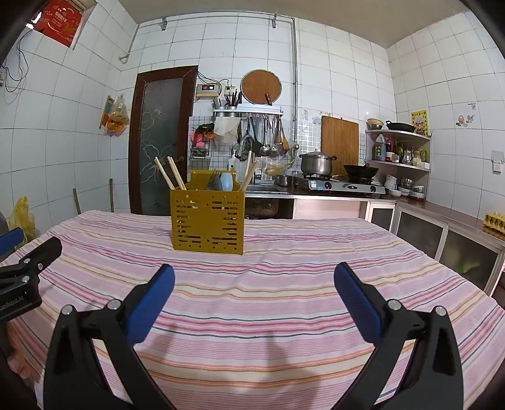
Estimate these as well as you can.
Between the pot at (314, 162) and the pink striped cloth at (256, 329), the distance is 130 centimeters.
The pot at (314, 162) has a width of 16 centimeters.
